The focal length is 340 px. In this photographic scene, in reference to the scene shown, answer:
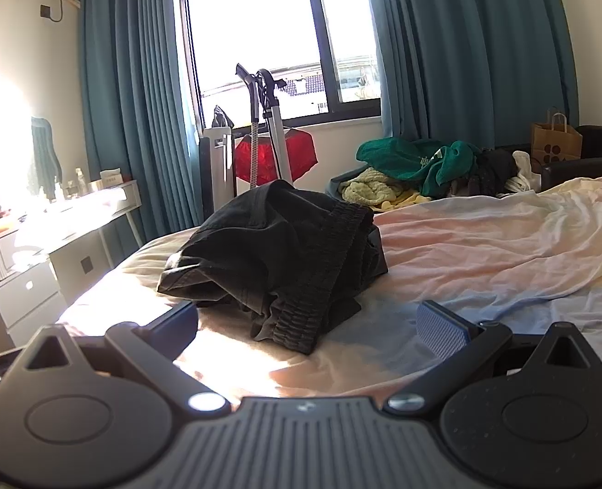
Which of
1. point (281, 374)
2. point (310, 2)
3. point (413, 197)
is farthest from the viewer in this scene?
point (310, 2)

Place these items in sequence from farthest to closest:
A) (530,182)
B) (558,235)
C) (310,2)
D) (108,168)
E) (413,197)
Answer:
(108,168) → (310,2) → (413,197) → (530,182) → (558,235)

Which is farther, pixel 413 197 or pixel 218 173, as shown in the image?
pixel 413 197

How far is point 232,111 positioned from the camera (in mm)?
2041

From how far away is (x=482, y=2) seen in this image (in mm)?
1377

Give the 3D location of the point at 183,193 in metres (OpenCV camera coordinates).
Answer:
(-0.693, -0.297, 1.926)

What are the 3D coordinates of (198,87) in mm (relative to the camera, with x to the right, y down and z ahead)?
(-675, -1009, 1992)

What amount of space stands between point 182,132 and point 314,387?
1.817 m

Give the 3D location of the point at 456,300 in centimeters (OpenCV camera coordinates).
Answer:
(21.6, 8.0, 44.0)

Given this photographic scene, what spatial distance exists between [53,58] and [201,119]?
112.4 centimetres

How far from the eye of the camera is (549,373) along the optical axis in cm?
5.6

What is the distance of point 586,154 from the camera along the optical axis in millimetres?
1326

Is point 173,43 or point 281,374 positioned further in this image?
point 173,43

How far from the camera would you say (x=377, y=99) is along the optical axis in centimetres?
180.1

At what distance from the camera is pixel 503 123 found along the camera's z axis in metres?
1.607

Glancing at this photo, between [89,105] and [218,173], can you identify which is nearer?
[218,173]

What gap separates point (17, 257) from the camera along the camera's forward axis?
992 mm

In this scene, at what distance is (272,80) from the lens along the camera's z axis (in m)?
1.101

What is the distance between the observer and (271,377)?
13.85 inches

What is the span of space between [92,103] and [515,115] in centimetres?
262.3

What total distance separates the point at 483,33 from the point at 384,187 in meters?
1.102

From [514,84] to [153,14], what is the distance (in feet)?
7.184

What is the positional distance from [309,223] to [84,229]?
1424mm
